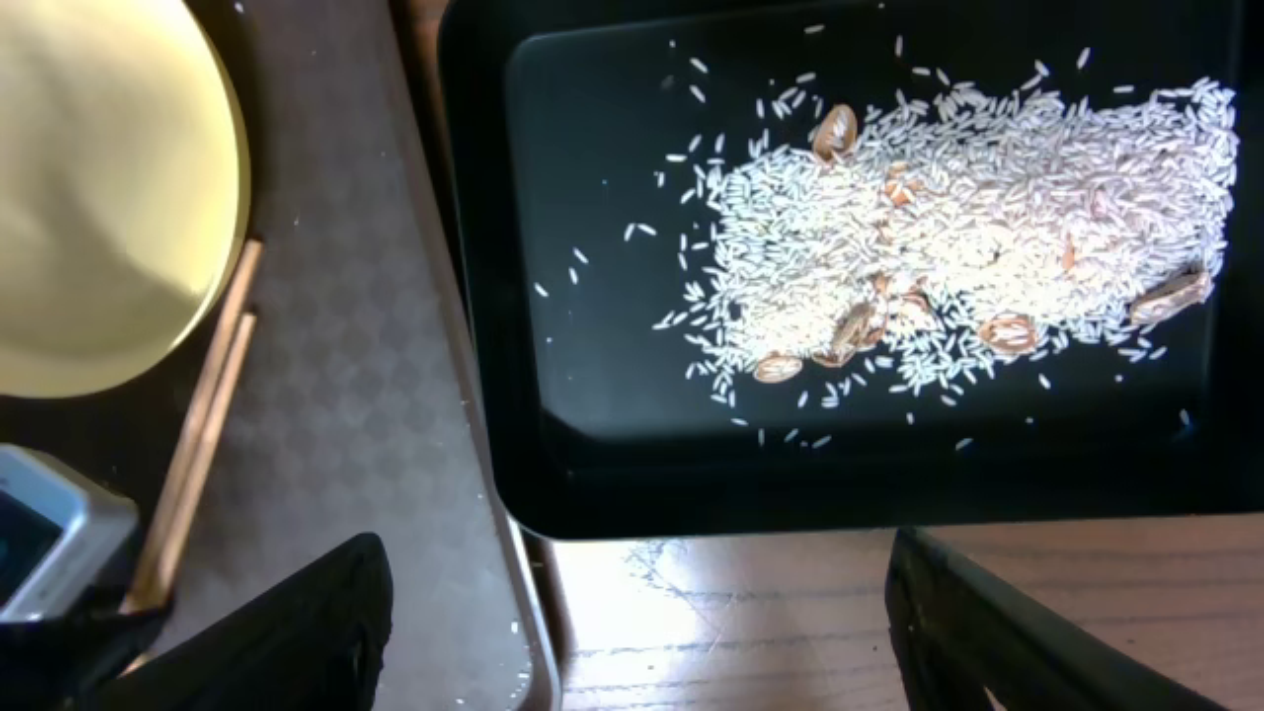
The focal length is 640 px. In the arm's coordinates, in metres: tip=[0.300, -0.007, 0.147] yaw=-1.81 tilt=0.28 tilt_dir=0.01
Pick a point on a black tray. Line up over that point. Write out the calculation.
Black tray: at (625, 461)
Where the gripper would land: (656, 379)
Offset right in the image: about -0.012 m
Offset up in the image: about -0.034 m
Image right, in the arm's axes = (cos(yaw), sin(yaw)) = (cos(-1.81), sin(-1.81)) = (-0.237, -0.972)
Image up, in the arm's axes = (-sin(yaw), cos(yaw)) = (0.972, -0.237)
Move = offset right * image right + offset up * image up = -0.012 * (-0.237, -0.972) + (-0.034) * (0.972, -0.237) = (-0.030, 0.020) m
Target = tip + move = (0.300, -0.007) + (-0.030, 0.020) = (0.270, 0.013) m
Length of the move = sqrt((-0.030)^2 + 0.020^2) = 0.036 m
Lined up to begin with (within 0.02 m)? 0.036 >= 0.02, so no
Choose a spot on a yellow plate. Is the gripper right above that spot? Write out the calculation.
Yellow plate: at (125, 164)
Where the gripper would land: (656, 379)
Offset right in the image: about -0.209 m
Offset up in the image: about 0.082 m
Image right, in the arm's axes = (cos(yaw), sin(yaw)) = (cos(-1.81), sin(-1.81)) = (-0.237, -0.972)
Image up, in the arm's axes = (-sin(yaw), cos(yaw)) = (0.972, -0.237)
Move = offset right * image right + offset up * image up = -0.209 * (-0.237, -0.972) + 0.082 * (0.972, -0.237) = (0.129, 0.184) m
Target = tip + move = (0.300, -0.007) + (0.129, 0.184) = (0.429, 0.177) m
Length of the move = sqrt(0.129^2 + 0.184^2) = 0.225 m
Lined up (within 0.02 m)? 0.225 >= 0.02, so no
